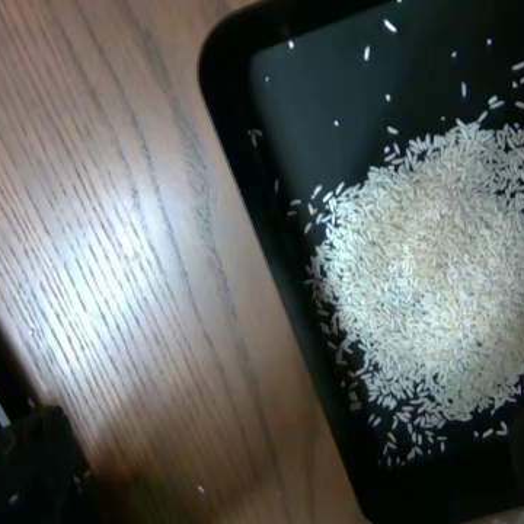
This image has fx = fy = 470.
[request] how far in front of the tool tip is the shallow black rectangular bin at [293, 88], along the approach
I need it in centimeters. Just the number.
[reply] 17.6
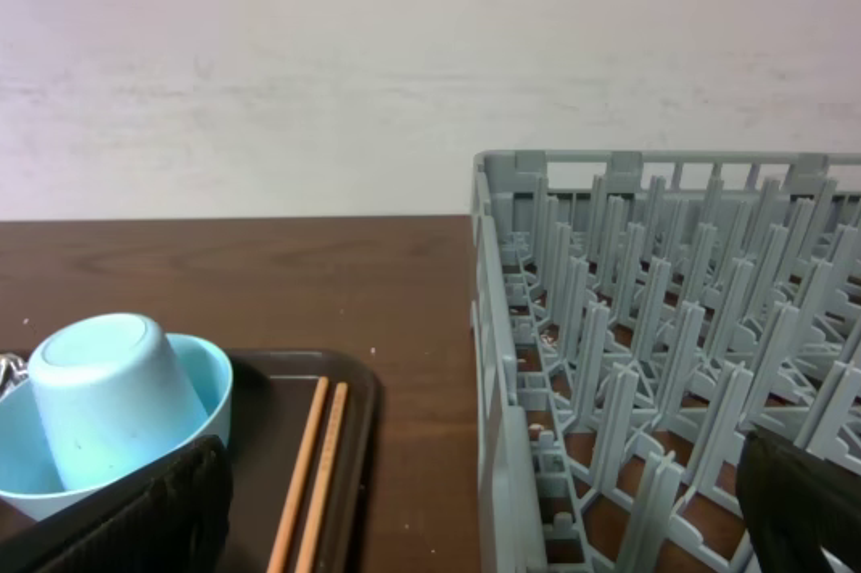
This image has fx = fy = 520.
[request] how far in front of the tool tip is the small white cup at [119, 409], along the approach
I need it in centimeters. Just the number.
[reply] 12.8
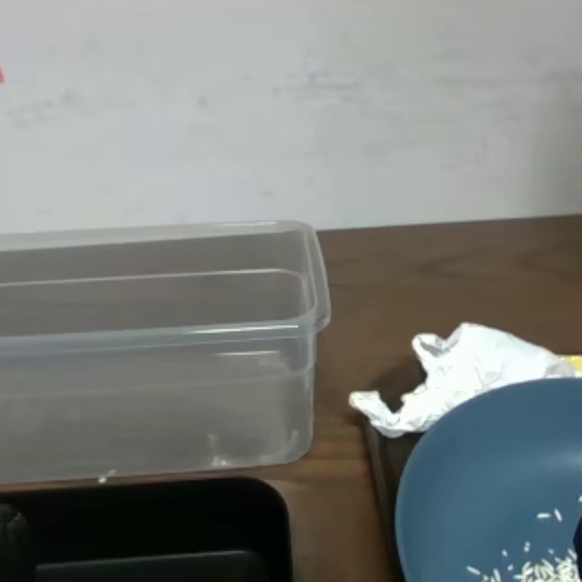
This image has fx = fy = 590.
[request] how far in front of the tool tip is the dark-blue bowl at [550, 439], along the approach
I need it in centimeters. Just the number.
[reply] 18.3
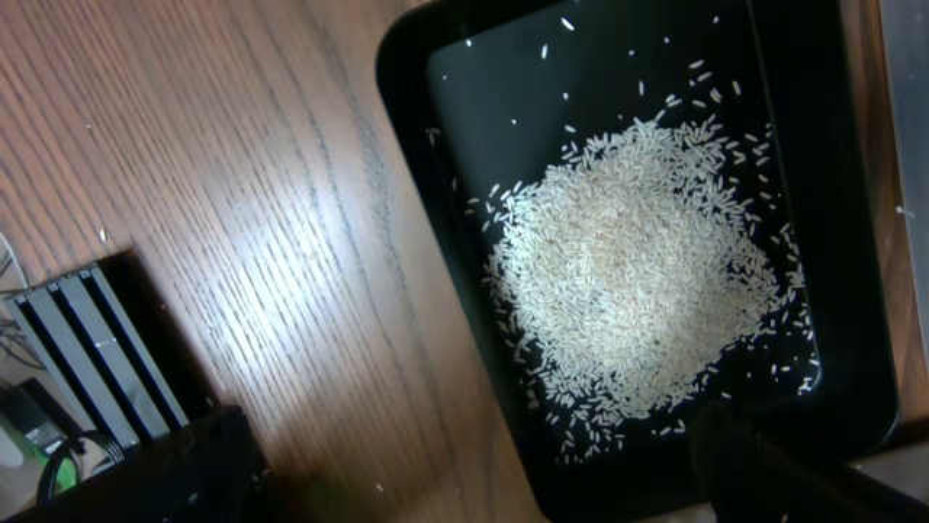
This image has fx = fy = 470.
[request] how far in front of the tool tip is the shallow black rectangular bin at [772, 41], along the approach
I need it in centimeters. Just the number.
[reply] 17.4
